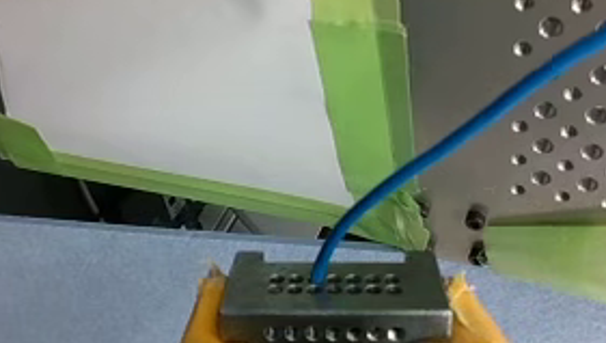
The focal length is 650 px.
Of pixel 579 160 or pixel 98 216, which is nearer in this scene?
pixel 579 160

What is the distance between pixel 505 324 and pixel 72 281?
31.3 centimetres

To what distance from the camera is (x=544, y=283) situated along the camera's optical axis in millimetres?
345

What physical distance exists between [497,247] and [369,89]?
0.113m

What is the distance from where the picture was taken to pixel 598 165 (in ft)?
0.936

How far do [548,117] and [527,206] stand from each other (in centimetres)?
5.9

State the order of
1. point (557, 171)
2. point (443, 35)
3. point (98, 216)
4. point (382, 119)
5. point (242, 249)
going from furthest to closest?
point (98, 216) > point (242, 249) > point (382, 119) > point (557, 171) > point (443, 35)

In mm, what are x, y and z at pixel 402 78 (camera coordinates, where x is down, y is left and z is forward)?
(-42, -45, 297)

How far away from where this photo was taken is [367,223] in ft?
1.278

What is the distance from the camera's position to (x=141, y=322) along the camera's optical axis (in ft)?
1.624

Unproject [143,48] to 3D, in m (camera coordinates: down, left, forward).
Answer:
(-0.067, 0.087, 0.363)

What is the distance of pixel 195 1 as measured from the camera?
319 mm

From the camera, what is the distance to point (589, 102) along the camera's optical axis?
265 millimetres

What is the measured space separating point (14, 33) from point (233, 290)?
14.19 inches

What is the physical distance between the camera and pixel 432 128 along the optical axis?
310 millimetres

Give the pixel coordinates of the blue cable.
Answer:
[466,128]

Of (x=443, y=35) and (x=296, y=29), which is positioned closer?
(x=443, y=35)

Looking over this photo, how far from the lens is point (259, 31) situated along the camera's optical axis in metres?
0.311
